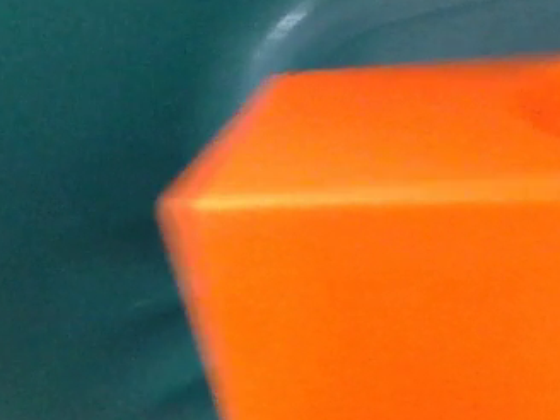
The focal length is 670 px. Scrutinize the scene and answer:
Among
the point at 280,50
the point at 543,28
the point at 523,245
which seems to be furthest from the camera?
the point at 280,50

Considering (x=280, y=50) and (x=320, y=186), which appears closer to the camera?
(x=320, y=186)

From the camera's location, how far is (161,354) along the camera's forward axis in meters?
0.126

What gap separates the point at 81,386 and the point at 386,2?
0.079 m

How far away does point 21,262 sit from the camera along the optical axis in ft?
0.349

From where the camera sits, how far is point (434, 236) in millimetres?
50

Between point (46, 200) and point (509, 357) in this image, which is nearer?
point (509, 357)

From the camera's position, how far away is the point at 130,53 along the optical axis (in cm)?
10.7

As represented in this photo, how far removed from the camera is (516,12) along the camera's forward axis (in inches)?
3.81

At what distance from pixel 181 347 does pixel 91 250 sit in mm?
26

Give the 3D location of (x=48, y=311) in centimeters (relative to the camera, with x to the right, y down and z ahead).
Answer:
(-3.5, 1.6, 11.0)

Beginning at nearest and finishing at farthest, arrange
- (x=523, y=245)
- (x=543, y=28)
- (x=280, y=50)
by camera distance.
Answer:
(x=523, y=245), (x=543, y=28), (x=280, y=50)

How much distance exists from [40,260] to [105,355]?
0.066 feet

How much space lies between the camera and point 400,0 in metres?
0.105

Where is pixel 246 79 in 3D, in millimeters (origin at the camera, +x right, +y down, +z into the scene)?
(-6, -24, 122)

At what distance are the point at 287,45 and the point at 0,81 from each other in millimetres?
46

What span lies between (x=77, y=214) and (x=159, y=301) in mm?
23

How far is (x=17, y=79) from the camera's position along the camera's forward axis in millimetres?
97

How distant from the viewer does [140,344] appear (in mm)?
122

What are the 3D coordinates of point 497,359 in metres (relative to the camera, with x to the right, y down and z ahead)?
(0.018, 0.012, 0.053)

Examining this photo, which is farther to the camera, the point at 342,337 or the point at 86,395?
the point at 86,395

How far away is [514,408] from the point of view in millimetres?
55
